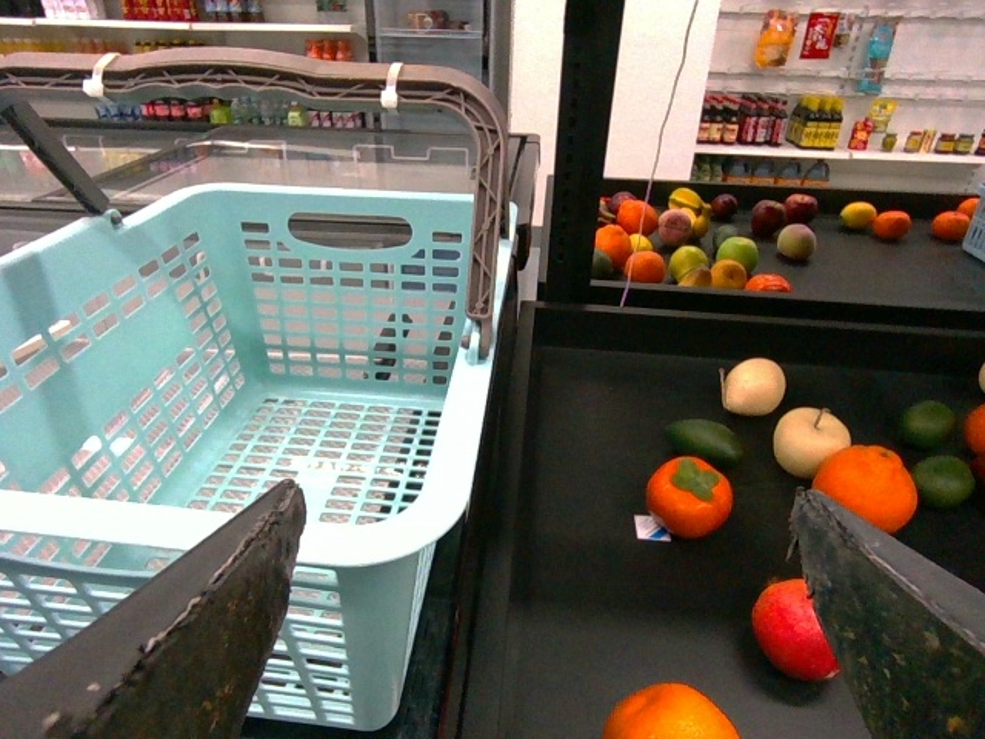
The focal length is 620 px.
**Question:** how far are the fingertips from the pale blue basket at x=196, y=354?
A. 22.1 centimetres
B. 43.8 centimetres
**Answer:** B

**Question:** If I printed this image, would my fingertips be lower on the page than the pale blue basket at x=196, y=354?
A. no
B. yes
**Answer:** B

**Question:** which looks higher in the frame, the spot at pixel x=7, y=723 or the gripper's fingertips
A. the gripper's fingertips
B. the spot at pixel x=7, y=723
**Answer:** A

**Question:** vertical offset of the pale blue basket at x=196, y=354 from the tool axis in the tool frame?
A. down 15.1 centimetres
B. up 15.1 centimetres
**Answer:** A

